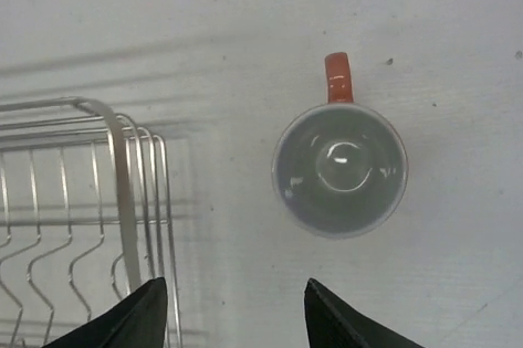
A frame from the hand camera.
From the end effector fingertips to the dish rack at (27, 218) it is 296 millimeters.
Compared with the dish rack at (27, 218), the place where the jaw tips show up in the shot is lower.
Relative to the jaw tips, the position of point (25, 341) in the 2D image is lower.
